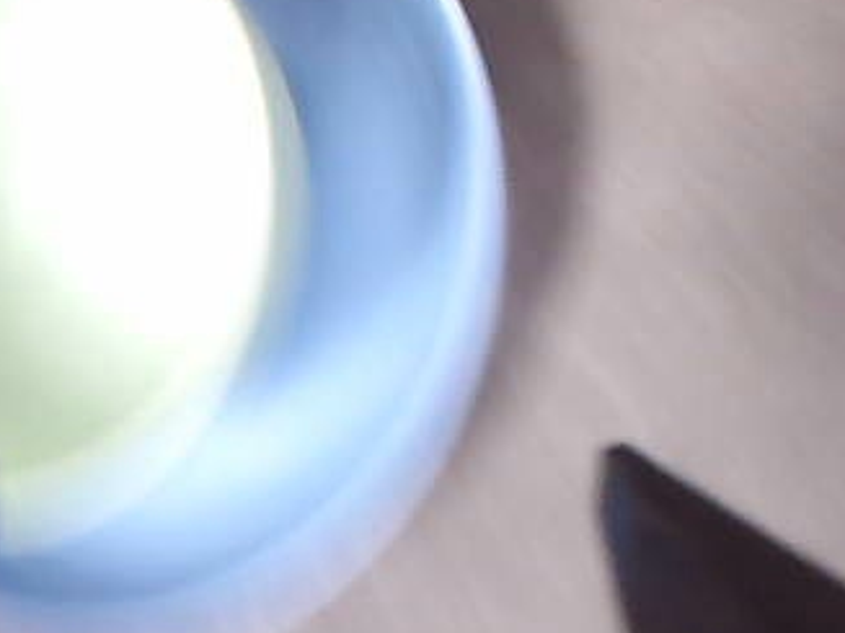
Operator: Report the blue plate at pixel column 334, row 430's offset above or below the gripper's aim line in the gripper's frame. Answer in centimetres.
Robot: 6.4 centimeters down
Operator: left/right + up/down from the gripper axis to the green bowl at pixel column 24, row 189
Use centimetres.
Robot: 6.7 centimeters to the left, 2.9 centimeters down
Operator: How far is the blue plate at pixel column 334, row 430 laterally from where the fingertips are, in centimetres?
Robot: 0.9 centimeters to the right
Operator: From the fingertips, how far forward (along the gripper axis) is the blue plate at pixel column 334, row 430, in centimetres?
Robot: 11.2 centimeters
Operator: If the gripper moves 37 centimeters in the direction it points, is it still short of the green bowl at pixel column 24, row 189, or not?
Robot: nope
